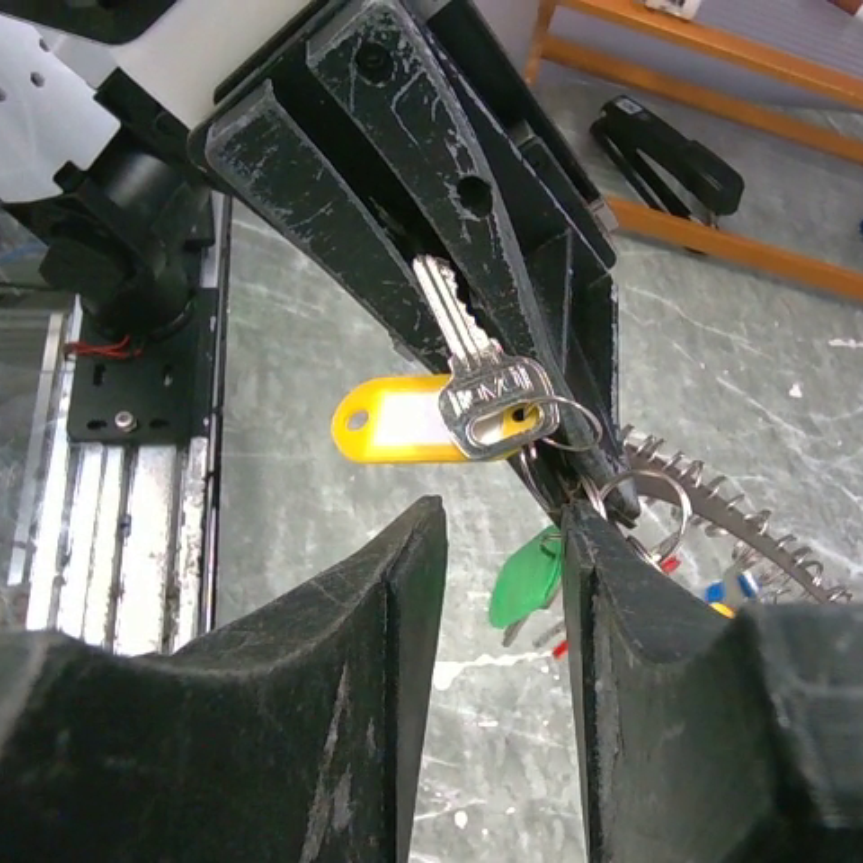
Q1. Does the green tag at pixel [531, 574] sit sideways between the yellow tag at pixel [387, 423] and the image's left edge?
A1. no

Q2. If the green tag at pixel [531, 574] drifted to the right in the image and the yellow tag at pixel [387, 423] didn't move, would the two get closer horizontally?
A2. no

